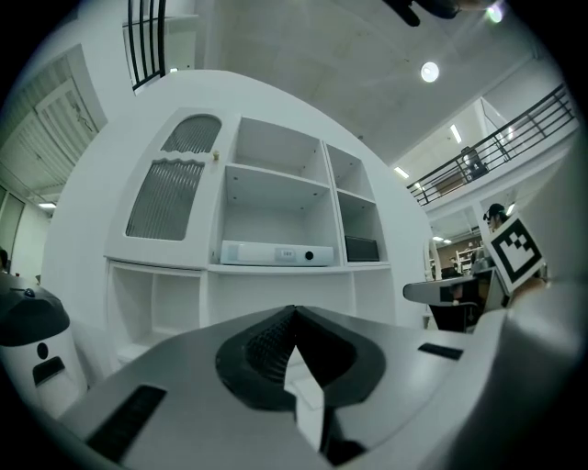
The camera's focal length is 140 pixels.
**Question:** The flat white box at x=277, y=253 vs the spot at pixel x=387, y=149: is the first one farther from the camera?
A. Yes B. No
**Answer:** B. No

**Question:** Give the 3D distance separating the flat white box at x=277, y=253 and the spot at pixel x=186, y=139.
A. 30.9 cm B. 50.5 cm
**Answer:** B. 50.5 cm

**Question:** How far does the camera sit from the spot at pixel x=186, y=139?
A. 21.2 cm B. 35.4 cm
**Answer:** B. 35.4 cm

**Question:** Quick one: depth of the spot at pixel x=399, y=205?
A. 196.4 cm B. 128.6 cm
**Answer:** B. 128.6 cm

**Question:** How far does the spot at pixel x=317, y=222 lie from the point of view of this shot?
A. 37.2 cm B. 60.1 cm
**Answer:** B. 60.1 cm

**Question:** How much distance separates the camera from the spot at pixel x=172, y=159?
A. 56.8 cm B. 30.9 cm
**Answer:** B. 30.9 cm

